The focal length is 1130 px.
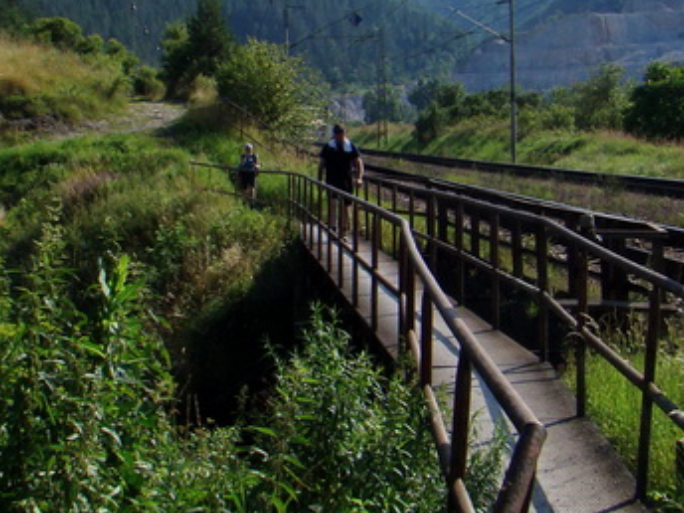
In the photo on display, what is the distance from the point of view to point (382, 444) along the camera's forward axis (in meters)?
5.18

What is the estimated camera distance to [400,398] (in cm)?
598

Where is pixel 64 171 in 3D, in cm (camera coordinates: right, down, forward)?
(-684, -208, 2751)

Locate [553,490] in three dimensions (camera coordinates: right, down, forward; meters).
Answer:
(1.01, 1.12, 5.60)

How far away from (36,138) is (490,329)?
26.8 meters

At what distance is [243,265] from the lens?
17.5m

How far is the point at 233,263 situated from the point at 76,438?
1362cm

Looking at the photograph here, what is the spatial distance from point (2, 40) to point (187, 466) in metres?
43.2

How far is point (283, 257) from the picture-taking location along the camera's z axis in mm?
17404

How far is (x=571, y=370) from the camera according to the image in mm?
7927

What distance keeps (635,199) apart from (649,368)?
58.8 ft

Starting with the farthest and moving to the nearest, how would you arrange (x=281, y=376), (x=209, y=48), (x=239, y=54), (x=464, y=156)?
1. (x=464, y=156)
2. (x=209, y=48)
3. (x=239, y=54)
4. (x=281, y=376)

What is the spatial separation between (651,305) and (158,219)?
15751mm

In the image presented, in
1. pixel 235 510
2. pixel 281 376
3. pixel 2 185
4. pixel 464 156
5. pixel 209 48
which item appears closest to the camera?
pixel 235 510

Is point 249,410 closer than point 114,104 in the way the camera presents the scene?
Yes

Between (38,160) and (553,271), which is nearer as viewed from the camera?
(553,271)

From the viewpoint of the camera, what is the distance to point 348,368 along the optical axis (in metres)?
6.18

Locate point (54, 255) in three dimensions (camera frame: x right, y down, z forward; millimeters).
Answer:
(-1539, -6, 5999)

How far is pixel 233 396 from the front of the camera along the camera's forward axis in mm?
14137

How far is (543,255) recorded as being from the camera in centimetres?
834

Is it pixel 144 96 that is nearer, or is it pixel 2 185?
pixel 2 185

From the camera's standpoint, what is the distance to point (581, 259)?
7.73 metres

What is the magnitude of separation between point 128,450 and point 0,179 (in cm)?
2550
